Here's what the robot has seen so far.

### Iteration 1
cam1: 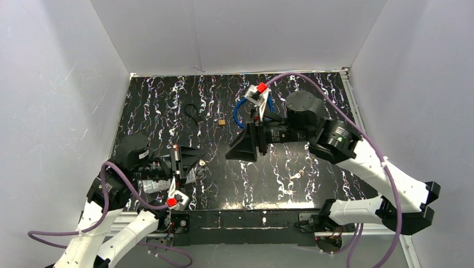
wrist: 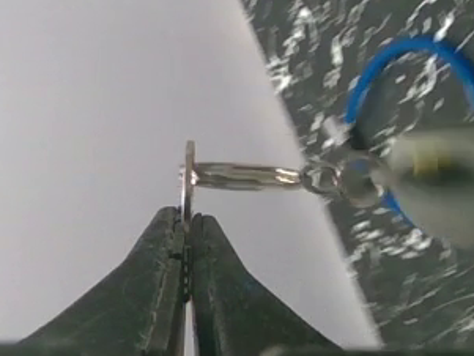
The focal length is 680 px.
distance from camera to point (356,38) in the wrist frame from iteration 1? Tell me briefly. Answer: I'd estimate 70.7 cm.

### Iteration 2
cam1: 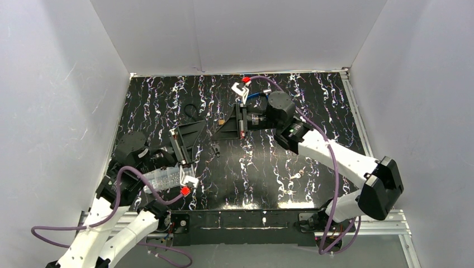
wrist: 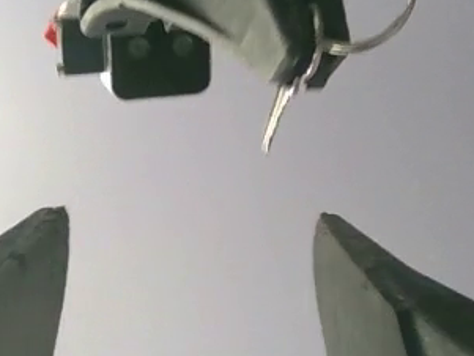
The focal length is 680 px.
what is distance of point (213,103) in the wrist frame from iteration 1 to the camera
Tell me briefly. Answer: Estimated at 93.2 cm.
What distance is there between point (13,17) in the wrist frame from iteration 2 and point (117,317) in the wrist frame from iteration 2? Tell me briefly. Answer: Around 40.3 cm.
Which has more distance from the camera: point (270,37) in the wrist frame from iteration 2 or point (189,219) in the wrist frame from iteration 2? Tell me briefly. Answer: Point (189,219) in the wrist frame from iteration 2, it's more distant.
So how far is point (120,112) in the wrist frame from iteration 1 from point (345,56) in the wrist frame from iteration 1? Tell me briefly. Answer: That's roughly 31.6 cm.
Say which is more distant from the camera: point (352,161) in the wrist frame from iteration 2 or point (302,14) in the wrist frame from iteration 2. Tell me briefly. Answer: Farther: point (352,161) in the wrist frame from iteration 2
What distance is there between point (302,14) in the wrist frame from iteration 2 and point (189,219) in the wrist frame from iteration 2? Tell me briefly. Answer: roughly 64.0 cm
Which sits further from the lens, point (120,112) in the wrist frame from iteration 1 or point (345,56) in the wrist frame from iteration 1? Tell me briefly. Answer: Point (120,112) in the wrist frame from iteration 1 is further away.
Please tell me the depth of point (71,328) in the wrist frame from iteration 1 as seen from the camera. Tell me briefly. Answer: The depth is 8.3 cm.
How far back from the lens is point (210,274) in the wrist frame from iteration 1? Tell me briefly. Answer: 10.4 cm, roughly.
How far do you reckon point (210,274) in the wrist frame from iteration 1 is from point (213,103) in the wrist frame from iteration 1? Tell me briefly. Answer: About 83.7 cm apart.
